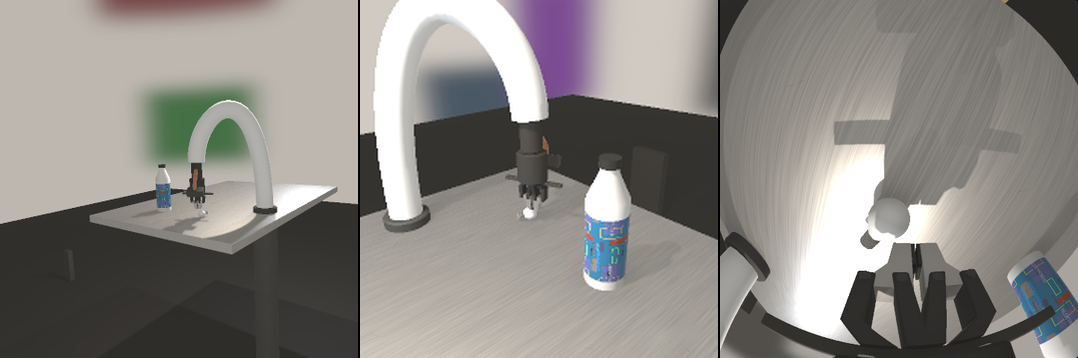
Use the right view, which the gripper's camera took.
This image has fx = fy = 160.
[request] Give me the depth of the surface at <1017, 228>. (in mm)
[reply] 119 mm.
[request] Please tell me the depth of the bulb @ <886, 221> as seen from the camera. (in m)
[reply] Depth: 0.08 m.
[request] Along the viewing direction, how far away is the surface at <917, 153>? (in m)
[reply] It's about 0.09 m away.
